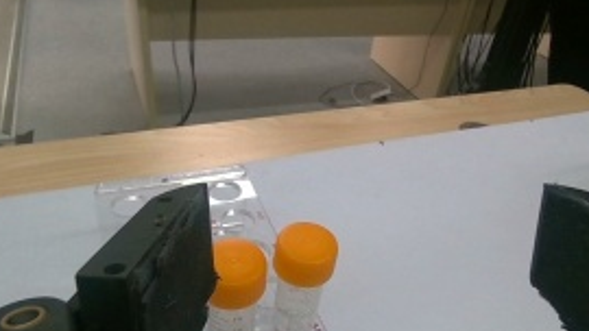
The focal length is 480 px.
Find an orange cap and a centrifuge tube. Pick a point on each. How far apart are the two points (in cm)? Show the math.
Orange cap: pixel (306, 244), depth: about 15.6 cm
Centrifuge tube: pixel (238, 258), depth: about 14.7 cm
Difference across the image: about 2.1 cm
Depth difference = 15.6 - 14.7 = 0.9 cm
Straight-line distance = sqrt(difference across the image^2 + depth difference^2) = sqrt(2.1^2 + 0.9^2) = 2.3 cm
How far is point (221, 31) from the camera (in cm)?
148.3
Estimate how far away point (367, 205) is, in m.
0.372
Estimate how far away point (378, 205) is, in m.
0.374
